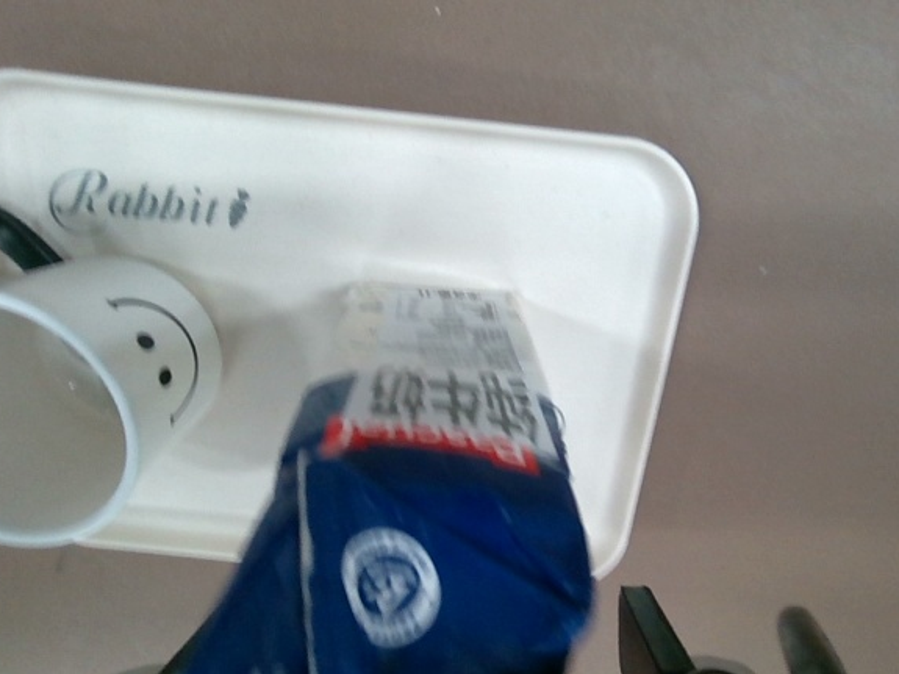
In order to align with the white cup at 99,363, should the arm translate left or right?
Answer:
Left.
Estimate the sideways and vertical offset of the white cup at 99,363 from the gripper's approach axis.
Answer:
11.0 cm to the left, 6.1 cm up.
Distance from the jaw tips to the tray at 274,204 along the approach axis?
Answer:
Around 10.6 cm.
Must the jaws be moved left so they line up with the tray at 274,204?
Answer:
Yes.
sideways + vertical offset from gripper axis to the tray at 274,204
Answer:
7.5 cm to the left, 12.2 cm up.
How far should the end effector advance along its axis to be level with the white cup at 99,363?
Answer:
Around 3.6 cm.
